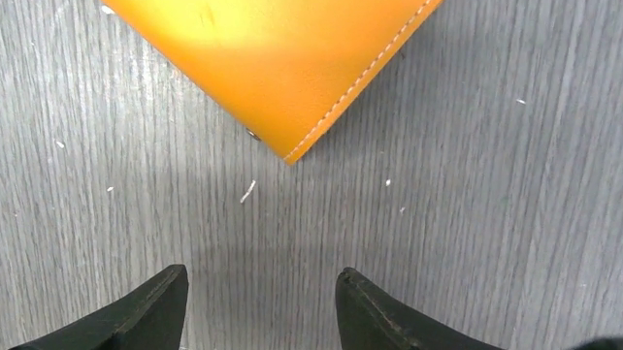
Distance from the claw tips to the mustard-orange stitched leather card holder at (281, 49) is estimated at 7.5 centimeters.
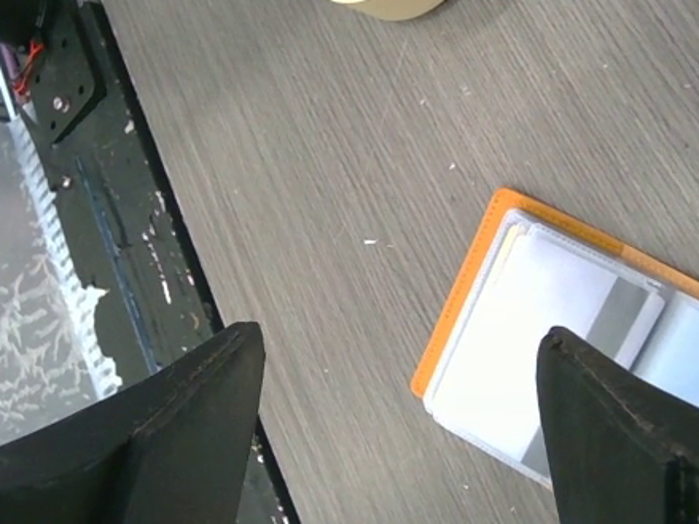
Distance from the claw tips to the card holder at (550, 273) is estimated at 13.0 centimeters.
